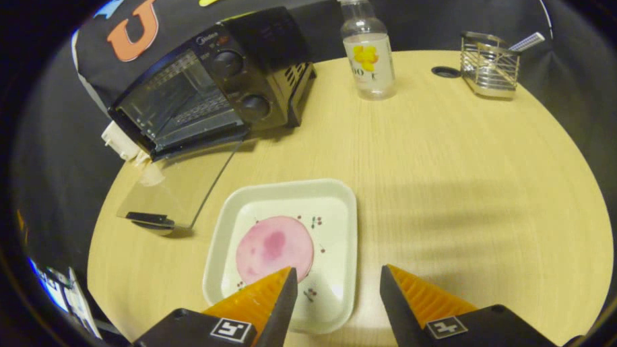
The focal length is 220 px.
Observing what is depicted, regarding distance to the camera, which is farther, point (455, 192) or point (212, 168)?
point (212, 168)

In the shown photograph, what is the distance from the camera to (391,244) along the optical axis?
0.161 m

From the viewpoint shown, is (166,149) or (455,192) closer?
(455,192)

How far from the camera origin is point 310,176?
0.243m

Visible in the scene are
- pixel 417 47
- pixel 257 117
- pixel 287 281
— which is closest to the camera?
pixel 287 281

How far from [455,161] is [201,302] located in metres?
0.329

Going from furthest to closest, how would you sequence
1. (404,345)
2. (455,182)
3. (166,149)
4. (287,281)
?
(166,149) > (455,182) > (287,281) > (404,345)

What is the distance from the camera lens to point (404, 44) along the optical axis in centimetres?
46.0

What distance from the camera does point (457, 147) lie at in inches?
7.71

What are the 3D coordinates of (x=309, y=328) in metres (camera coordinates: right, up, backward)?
(-0.004, -0.138, -0.130)

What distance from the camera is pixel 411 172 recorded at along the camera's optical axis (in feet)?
0.650

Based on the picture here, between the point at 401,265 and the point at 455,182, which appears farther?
the point at 455,182

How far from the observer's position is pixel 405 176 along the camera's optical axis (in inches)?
7.82

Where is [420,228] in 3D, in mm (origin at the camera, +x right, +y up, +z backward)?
(94, -52, -159)

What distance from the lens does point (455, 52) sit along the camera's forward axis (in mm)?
350

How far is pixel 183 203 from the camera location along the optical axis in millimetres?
301

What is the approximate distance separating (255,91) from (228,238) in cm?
19.8

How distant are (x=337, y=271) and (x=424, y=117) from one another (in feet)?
0.759

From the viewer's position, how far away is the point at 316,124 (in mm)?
305

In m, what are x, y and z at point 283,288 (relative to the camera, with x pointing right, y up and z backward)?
(-0.017, -0.077, -0.112)

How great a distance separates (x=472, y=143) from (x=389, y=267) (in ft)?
0.607

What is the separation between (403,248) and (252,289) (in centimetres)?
12.1

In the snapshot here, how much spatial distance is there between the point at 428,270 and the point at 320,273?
9.0 cm
